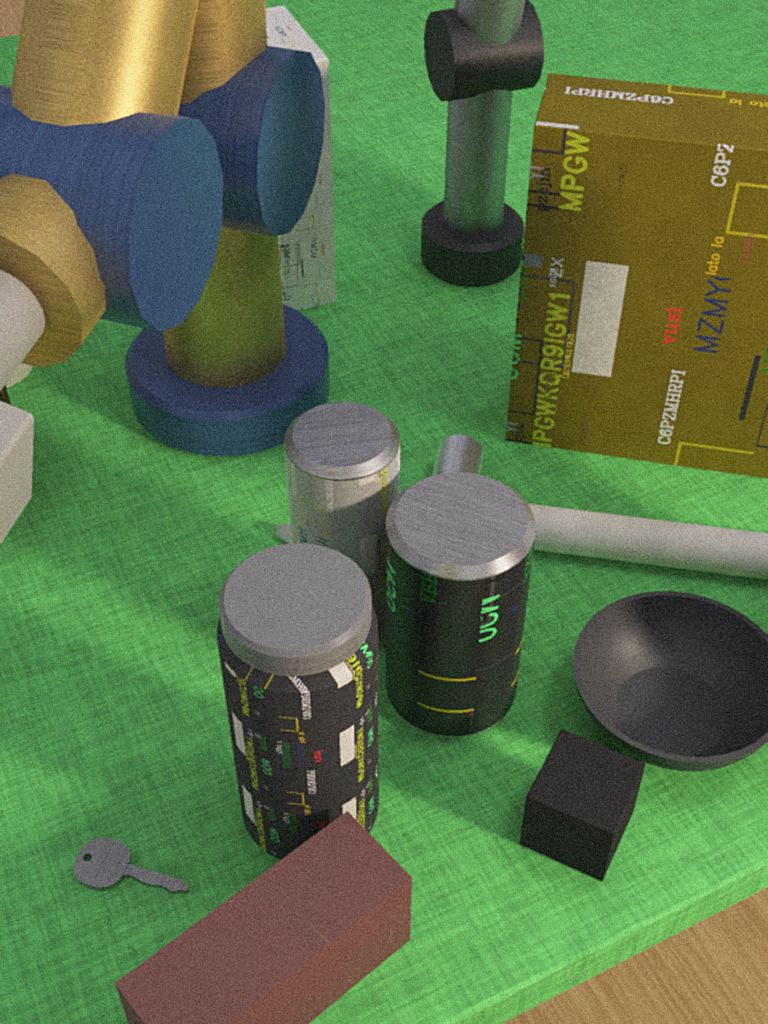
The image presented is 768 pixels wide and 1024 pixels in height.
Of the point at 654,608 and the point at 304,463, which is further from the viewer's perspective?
the point at 654,608

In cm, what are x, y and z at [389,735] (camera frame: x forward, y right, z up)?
(61.6, 0.3, -10.9)

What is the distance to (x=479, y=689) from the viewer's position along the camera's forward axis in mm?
587

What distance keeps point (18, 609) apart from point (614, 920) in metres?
0.345

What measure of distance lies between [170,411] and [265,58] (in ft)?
0.696

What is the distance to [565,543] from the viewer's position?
68.8cm

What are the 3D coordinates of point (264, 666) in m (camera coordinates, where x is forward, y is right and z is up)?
(0.468, -0.044, -0.057)

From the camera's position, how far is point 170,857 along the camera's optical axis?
56.9 centimetres

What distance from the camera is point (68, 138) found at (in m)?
0.536

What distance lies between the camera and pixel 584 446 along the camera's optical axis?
0.760m

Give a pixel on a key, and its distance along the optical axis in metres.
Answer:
(117,868), 0.561 metres

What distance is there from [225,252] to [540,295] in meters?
0.174

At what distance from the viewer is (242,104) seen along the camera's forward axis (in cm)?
61.9

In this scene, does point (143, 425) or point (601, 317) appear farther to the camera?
point (143, 425)

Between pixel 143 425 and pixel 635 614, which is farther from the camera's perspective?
pixel 143 425

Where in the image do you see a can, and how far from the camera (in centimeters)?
(456, 601), 54.1 centimeters

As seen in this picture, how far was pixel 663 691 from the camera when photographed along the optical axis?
2.069 ft

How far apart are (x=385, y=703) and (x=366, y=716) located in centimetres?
12.4

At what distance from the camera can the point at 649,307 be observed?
0.682 meters
